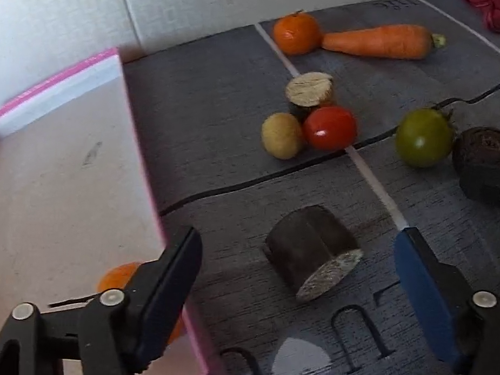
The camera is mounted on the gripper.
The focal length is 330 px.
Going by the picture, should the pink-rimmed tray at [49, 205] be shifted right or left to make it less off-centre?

right

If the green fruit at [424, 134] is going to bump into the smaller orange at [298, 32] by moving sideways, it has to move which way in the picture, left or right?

left

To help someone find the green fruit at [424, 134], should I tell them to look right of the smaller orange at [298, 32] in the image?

yes

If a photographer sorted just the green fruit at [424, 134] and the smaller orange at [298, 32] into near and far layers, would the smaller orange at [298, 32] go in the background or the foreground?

the background

